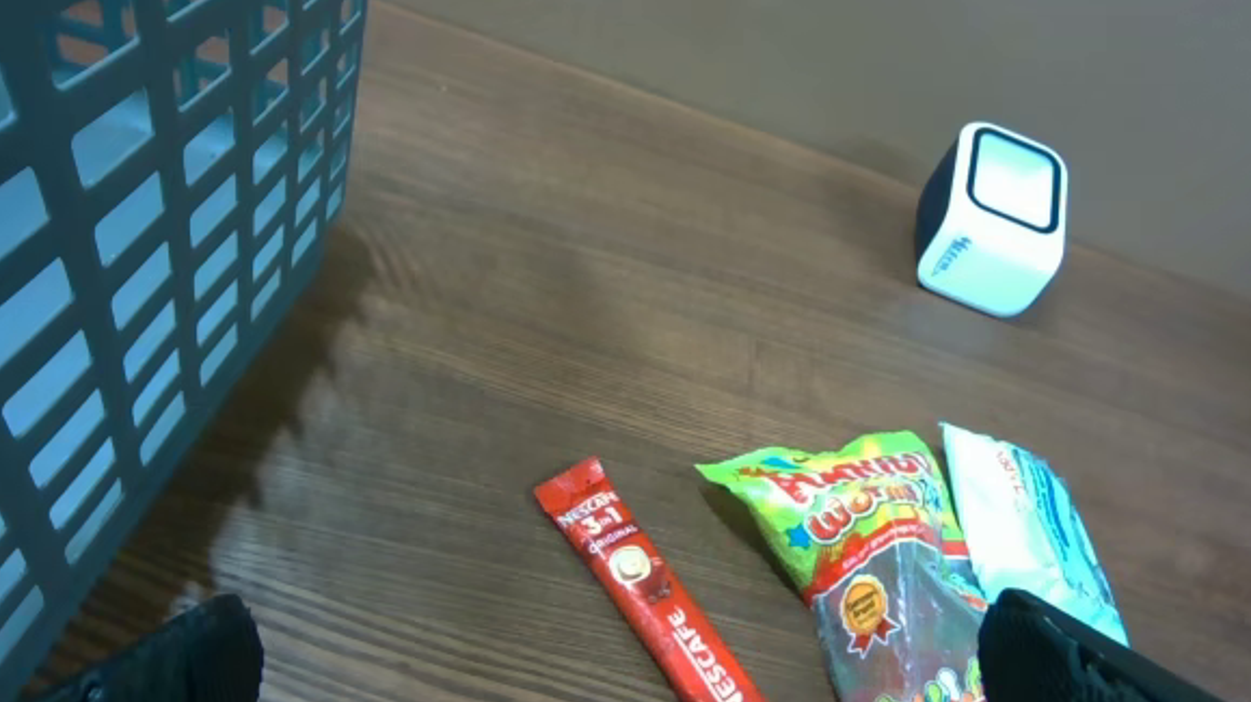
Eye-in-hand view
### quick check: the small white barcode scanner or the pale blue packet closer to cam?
the pale blue packet

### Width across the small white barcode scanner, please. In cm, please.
roughly 10.9 cm

